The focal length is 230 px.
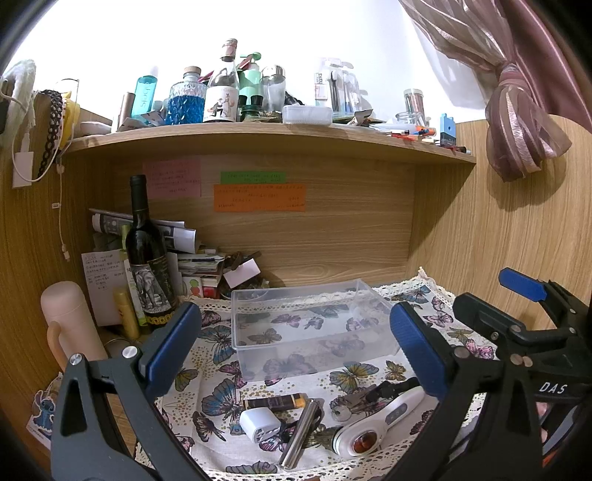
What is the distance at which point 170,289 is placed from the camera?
1.067 feet

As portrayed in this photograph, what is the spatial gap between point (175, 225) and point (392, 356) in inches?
16.84

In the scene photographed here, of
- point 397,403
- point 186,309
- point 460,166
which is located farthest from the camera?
point 460,166

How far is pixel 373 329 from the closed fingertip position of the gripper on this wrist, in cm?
21.8

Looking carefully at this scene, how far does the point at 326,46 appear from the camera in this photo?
1.436 feet

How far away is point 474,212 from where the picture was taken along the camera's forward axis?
367 millimetres

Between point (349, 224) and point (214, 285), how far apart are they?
1.137 ft

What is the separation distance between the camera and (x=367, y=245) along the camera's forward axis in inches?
22.84

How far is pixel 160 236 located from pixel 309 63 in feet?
1.711

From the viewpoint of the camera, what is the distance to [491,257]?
328mm

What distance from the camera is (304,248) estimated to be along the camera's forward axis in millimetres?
545

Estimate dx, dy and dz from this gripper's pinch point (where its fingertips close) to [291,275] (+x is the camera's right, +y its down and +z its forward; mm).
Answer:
(-12, 54, 422)

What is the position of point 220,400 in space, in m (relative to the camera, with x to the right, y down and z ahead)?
(-0.098, 0.210, 0.228)

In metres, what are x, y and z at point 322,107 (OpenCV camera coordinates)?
(0.033, -0.164, 0.248)

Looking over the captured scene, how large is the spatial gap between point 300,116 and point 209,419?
0.388 metres

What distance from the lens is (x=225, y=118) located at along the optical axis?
0.894 ft

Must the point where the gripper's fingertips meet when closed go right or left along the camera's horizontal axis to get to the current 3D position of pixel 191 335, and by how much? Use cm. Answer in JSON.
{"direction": "left", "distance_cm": 4.8}

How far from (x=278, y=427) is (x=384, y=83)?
0.767 metres

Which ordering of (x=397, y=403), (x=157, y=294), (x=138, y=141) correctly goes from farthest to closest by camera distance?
(x=157, y=294)
(x=138, y=141)
(x=397, y=403)

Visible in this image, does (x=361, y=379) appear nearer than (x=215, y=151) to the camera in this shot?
Yes

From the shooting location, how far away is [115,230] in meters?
0.314

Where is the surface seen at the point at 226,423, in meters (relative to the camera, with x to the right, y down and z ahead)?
(-0.083, 0.220, 0.195)

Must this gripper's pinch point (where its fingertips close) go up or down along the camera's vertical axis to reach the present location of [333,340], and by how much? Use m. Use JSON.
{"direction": "down", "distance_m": 0.101}

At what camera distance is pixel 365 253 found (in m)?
0.584

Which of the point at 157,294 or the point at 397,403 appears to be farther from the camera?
the point at 157,294

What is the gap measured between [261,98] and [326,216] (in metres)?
0.307

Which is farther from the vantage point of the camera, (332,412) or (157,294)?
(157,294)
